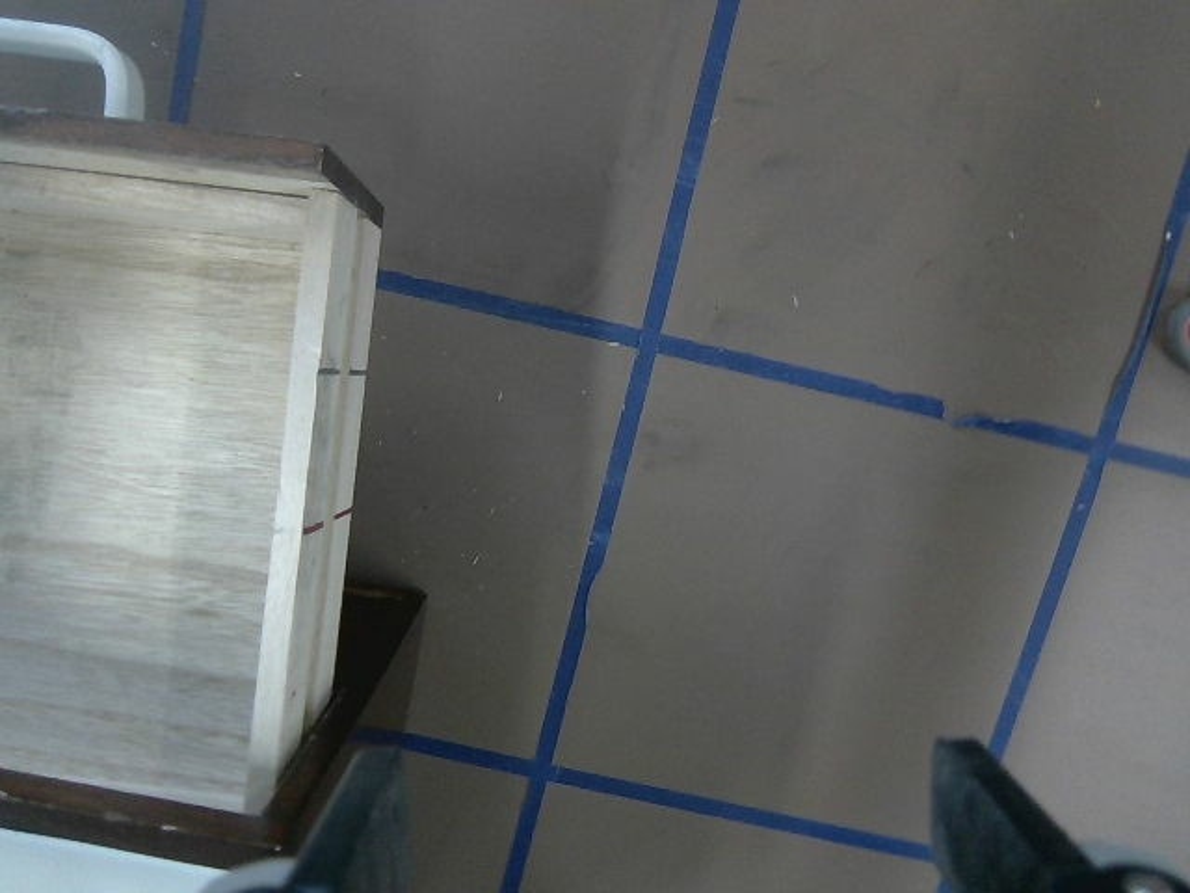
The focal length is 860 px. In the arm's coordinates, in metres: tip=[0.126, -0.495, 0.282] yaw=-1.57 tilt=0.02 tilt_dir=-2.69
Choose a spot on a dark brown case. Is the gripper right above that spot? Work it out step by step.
Dark brown case: at (363, 687)
Going straight down, the gripper lands at: (622, 495)
Gap right in the picture ≈ -0.108 m
Gap up in the picture ≈ -0.057 m
Picture right, in the arm's axes = (cos(yaw), sin(yaw)) = (cos(-1.57), sin(-1.57)) = (0.001, -1.000)
Picture up, in the arm's axes = (-sin(yaw), cos(yaw)) = (1.000, 0.001)
Move = gap right · picture right + gap up · picture up = -0.108 · (0.001, -1.000) + (-0.057) · (1.000, 0.001) = (-0.057, 0.108) m
Goal = tip + move = (0.126, -0.495) + (-0.057, 0.108) = (0.069, -0.387) m
Distance to move = √((-0.057)² + 0.108²) = 0.122 m
Lined up (within 0.02 m)? 0.122 ≥ 0.02, so no
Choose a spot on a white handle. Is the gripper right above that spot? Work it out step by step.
White handle: at (90, 41)
Going straight down, the gripper lands at: (622, 495)
Gap right in the picture ≈ -0.171 m
Gap up in the picture ≈ 0.179 m
Picture right, in the arm's axes = (cos(yaw), sin(yaw)) = (cos(-1.57), sin(-1.57)) = (0.001, -1.000)
Picture up, in the arm's axes = (-sin(yaw), cos(yaw)) = (1.000, 0.001)
Move = gap right · picture right + gap up · picture up = -0.171 · (0.001, -1.000) + 0.179 · (1.000, 0.001) = (0.179, 0.171) m
Goal = tip + move = (0.126, -0.495) + (0.179, 0.171) = (0.305, -0.324) m
Distance to move = √(0.179² + 0.171²) = 0.248 m
Lined up (within 0.02 m)? 0.248 ≥ 0.02, so no
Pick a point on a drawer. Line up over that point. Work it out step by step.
Drawer: at (149, 466)
Going straight down, the gripper lands at: (622, 495)
Gap right in the picture ≈ -0.178 m
Gap up in the picture ≈ 0.037 m
Picture right, in the arm's axes = (cos(yaw), sin(yaw)) = (cos(-1.57), sin(-1.57)) = (0.001, -1.000)
Picture up, in the arm's axes = (-sin(yaw), cos(yaw)) = (1.000, 0.001)
Move = gap right · picture right + gap up · picture up = -0.178 · (0.001, -1.000) + 0.037 · (1.000, 0.001) = (0.037, 0.178) m
Goal = tip + move = (0.126, -0.495) + (0.037, 0.178) = (0.163, -0.317) m
Distance to move = √(0.037² + 0.178²) = 0.182 m
Lined up before the move (within 0.02 m)? 0.182 ≥ 0.02, so no
